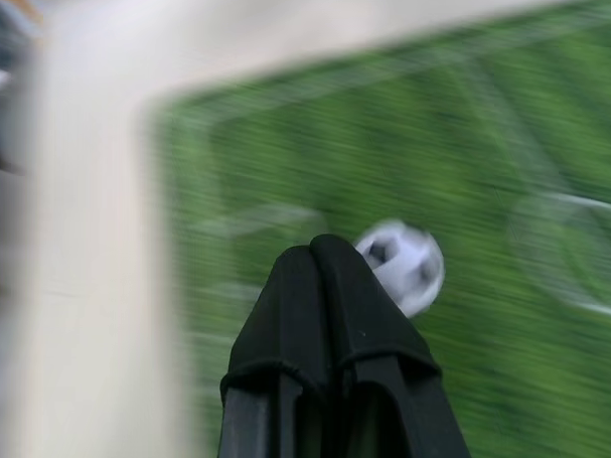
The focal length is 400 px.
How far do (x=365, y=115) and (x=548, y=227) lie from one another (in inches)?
2.65

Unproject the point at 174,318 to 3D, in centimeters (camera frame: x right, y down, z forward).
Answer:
(-3.7, 2.5, 11.2)

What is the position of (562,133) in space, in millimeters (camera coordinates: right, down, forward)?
(84, -31, 131)

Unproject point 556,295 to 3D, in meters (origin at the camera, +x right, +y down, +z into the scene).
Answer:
(0.068, 0.018, 0.108)

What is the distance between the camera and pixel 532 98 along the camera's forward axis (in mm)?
138

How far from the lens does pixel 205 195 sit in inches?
5.06

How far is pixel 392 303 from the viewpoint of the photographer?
0.239ft

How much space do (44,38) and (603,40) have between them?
232 millimetres

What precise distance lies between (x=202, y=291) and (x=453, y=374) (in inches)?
2.78

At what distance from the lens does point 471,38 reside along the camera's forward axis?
0.501 feet

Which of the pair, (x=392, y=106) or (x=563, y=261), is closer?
(x=563, y=261)

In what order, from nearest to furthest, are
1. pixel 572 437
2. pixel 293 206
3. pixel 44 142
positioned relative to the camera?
pixel 572 437, pixel 293 206, pixel 44 142

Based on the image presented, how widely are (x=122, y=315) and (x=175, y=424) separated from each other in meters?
0.035

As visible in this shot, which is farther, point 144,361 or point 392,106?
point 392,106

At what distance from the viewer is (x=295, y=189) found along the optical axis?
0.418 feet

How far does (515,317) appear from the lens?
4.18 inches

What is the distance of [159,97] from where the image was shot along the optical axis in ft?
0.497

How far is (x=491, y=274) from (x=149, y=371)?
97 millimetres

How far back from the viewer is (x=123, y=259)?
0.401 ft

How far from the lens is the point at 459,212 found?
0.120 meters

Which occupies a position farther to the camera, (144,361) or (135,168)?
(135,168)

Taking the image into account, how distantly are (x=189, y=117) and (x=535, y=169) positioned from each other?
0.118 metres

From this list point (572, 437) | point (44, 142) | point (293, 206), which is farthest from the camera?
point (44, 142)
